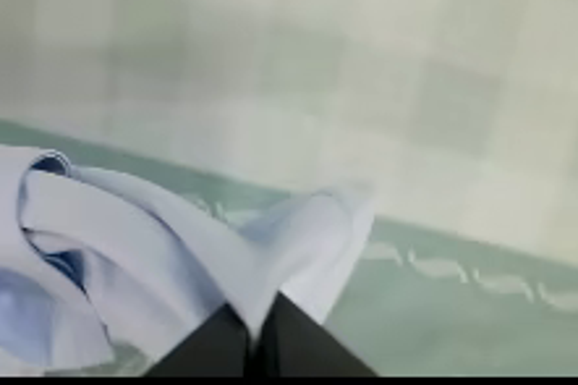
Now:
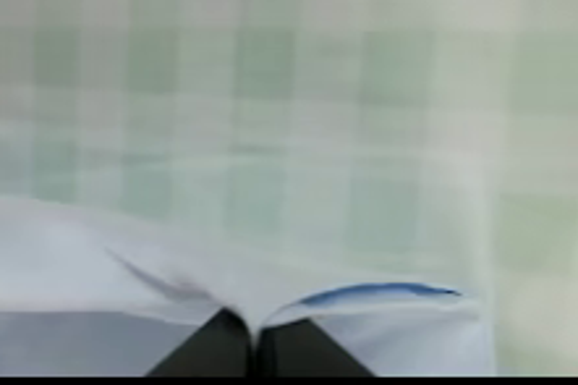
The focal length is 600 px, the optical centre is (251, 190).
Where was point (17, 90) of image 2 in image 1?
out of view
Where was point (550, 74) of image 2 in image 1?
out of view
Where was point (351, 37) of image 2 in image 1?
out of view
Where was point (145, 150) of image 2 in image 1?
out of view
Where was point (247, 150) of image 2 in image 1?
out of view
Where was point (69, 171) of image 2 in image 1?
out of view
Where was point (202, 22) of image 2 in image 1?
out of view
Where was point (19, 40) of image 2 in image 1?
out of view
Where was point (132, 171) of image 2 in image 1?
out of view
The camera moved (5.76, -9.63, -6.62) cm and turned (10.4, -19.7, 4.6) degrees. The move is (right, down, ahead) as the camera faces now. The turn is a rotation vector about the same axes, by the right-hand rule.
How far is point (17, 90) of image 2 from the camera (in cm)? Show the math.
Match in image 1: out of view, so can't triangulate
Estimated depth ≈ 43.5 cm
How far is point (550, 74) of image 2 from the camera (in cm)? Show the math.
Match in image 1: out of view, so can't triangulate
Estimated depth ≈ 29.5 cm
